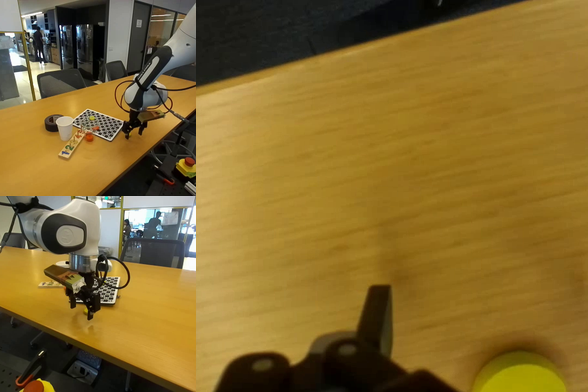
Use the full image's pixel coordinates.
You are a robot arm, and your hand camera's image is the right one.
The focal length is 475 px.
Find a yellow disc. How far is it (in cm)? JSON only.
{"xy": [521, 379], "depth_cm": 17.6}
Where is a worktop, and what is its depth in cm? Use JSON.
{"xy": [469, 163], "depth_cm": 16.5}
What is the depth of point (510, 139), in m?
0.164
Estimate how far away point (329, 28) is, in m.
1.040
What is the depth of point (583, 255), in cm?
17.7
